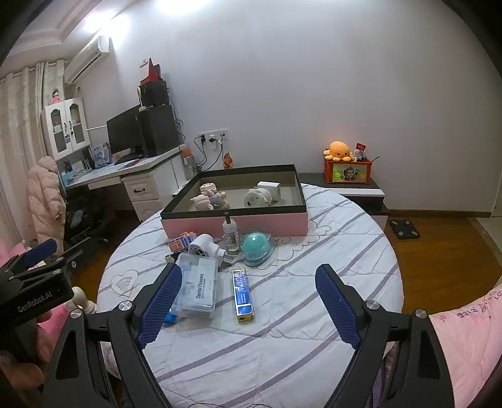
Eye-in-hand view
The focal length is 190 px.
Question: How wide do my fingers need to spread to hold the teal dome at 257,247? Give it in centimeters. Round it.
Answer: Maybe 5 cm.

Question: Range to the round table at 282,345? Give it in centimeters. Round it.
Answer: Maybe 17 cm.

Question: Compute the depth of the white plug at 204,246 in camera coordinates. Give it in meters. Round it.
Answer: Roughly 0.28 m.

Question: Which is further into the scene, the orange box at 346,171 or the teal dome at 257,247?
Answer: The orange box is farther.

